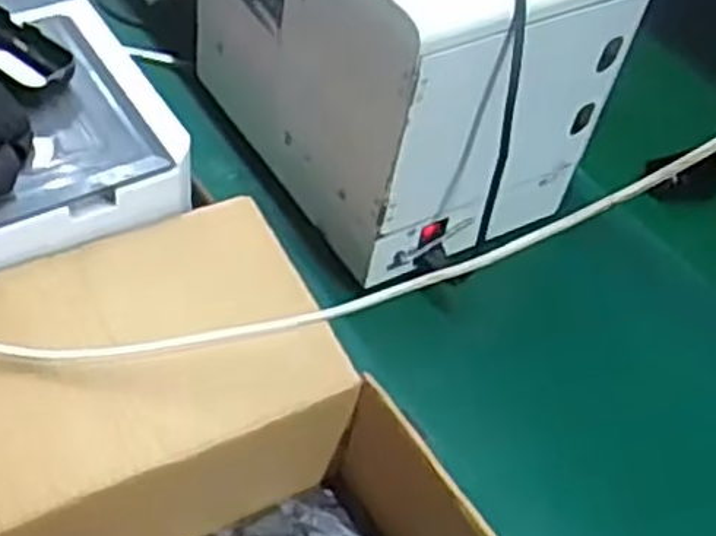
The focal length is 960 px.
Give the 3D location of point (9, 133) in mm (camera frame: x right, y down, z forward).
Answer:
(-262, -101, 699)

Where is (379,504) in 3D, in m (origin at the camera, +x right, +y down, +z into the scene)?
(0.016, 0.192, 0.784)

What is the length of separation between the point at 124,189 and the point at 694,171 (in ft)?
1.997

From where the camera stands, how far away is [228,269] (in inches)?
29.89

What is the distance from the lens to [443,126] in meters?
0.713

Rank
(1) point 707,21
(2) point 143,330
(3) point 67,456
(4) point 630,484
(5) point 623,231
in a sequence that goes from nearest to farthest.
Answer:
(3) point 67,456 < (2) point 143,330 < (4) point 630,484 < (5) point 623,231 < (1) point 707,21

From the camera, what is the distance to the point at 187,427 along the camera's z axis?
0.656 m

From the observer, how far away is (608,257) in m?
1.047

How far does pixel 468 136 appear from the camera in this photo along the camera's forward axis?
2.432 feet

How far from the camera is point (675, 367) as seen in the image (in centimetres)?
100.5

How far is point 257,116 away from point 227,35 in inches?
3.14

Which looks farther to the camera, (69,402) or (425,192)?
(425,192)

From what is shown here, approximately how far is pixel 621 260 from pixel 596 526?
0.293m

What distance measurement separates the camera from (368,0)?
25.76 inches

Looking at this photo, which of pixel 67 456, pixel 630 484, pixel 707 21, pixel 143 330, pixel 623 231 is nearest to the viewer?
pixel 67 456

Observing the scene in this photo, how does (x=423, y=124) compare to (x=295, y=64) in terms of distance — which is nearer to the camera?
(x=423, y=124)

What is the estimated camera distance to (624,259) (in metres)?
1.046

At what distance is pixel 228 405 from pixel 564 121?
37.1 cm

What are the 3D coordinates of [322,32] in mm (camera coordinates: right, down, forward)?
(-28, -181, 739)

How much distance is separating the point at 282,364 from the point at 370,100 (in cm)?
20.4

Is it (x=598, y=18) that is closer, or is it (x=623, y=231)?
(x=598, y=18)

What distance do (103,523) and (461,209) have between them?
1.284 ft

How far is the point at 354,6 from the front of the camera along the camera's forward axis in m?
0.677
